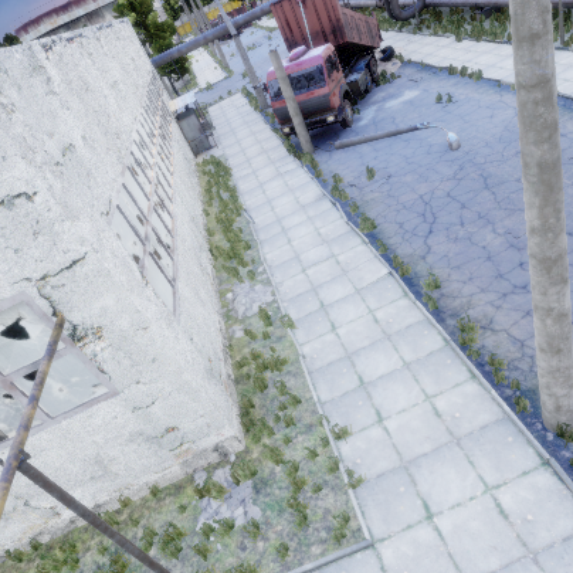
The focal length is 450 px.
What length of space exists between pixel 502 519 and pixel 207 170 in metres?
22.0

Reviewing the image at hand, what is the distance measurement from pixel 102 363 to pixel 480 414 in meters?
6.68

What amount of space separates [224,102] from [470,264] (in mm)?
30900

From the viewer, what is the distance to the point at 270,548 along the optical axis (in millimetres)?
7808

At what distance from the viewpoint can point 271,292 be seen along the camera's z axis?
13610mm

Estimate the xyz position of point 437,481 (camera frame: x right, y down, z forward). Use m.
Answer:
(2.52, 3.24, 7.57)

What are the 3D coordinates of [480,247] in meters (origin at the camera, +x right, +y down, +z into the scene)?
(4.98, -1.01, 11.58)

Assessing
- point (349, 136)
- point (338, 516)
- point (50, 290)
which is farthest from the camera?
point (349, 136)

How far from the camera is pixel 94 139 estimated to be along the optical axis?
9214mm

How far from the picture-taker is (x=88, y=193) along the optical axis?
7523mm

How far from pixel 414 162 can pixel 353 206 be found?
3343mm

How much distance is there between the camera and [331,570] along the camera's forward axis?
23.5 ft

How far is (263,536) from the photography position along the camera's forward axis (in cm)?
801

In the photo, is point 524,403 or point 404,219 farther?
point 404,219

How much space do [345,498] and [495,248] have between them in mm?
7113

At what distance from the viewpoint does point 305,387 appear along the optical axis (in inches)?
403

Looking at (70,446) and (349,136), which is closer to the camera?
(70,446)

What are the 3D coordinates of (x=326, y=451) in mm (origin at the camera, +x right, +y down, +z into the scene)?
(790, 3187, 8800)

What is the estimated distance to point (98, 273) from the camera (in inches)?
270

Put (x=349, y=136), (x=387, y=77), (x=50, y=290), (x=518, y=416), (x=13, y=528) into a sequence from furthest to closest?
(x=387, y=77), (x=349, y=136), (x=13, y=528), (x=518, y=416), (x=50, y=290)

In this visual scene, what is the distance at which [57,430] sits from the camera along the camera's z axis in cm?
825

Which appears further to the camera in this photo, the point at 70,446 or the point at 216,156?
the point at 216,156

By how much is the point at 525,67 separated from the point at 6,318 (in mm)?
8216
